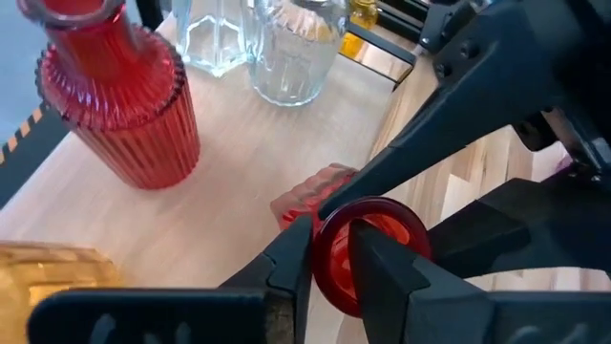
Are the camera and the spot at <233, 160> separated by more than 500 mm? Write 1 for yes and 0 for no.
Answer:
0
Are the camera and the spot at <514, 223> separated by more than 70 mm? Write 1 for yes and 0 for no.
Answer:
1
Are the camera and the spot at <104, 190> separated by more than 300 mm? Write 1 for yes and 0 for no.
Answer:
0
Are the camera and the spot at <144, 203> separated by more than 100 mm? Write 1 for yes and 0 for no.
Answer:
1
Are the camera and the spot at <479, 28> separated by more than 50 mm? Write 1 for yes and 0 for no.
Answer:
1
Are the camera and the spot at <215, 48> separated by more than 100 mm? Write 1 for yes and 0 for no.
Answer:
1
